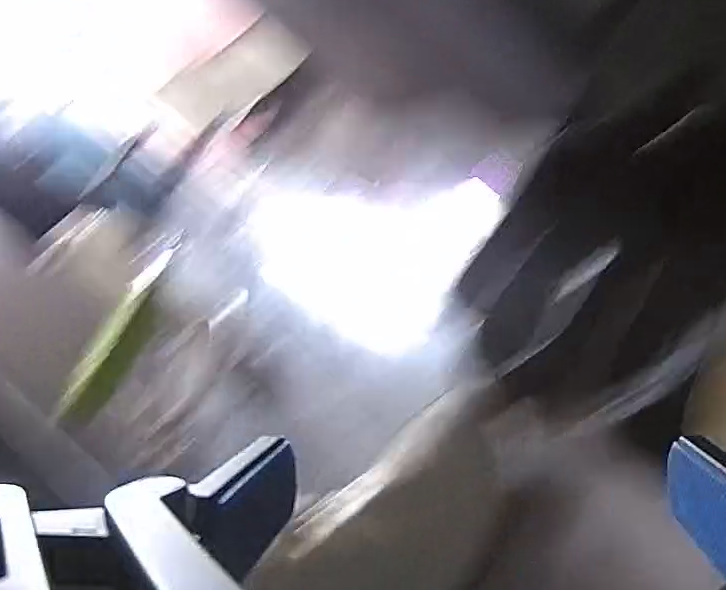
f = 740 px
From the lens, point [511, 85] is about 719 mm away.
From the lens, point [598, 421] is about 420 mm away.
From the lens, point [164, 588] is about 72 mm away.
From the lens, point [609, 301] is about 473 mm away.
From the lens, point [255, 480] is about 115 mm away.
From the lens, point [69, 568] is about 84 mm away.
